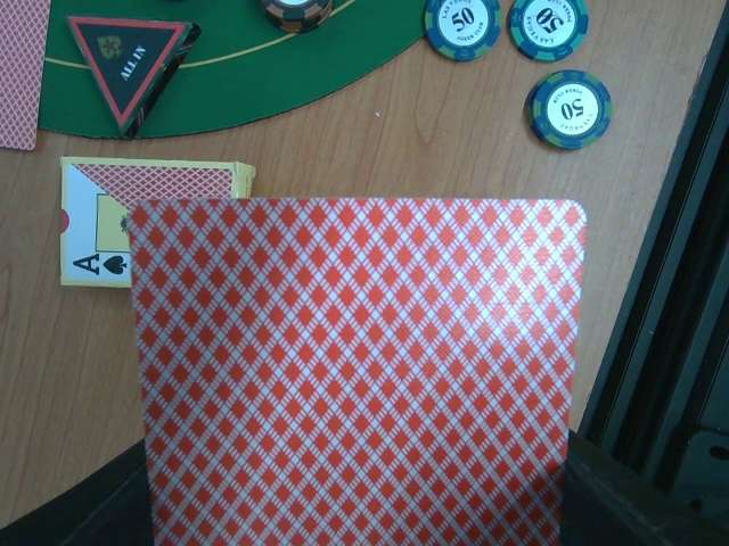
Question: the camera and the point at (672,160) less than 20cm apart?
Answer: no

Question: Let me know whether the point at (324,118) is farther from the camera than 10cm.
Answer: yes

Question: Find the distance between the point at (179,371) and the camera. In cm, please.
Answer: 6.2

